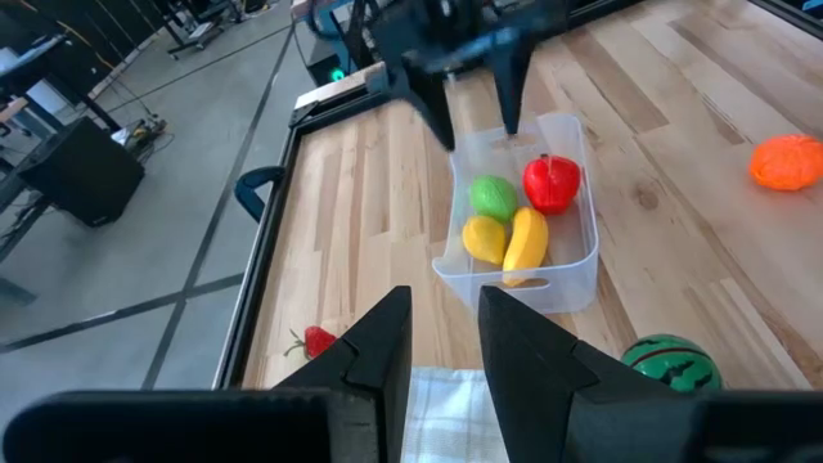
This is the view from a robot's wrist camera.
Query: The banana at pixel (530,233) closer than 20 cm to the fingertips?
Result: no
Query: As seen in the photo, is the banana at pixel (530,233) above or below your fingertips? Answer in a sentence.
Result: In the photo, the banana at pixel (530,233) is above the fingertips.
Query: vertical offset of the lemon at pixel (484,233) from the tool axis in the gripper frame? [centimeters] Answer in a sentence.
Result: The gripper's vertical error to the lemon at pixel (484,233), expressed in its own frame, is 8.7 cm down.
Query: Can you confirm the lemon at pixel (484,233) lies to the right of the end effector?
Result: yes
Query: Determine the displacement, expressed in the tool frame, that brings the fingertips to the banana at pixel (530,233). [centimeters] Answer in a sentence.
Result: Shift 10.0 cm to the right, 8.0 cm down and 28.2 cm forward.
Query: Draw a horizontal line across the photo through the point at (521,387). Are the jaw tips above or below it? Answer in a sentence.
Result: In the photo, the jaw tips are above the point at (521,387).
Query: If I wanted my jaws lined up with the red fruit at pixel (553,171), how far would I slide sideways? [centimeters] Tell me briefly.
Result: Best guess: 12.5 cm to the right.
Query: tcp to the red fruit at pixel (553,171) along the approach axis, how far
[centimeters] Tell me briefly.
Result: Something like 30.9 cm.
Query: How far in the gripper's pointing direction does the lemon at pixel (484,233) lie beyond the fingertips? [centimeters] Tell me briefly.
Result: 30.4 cm ahead.
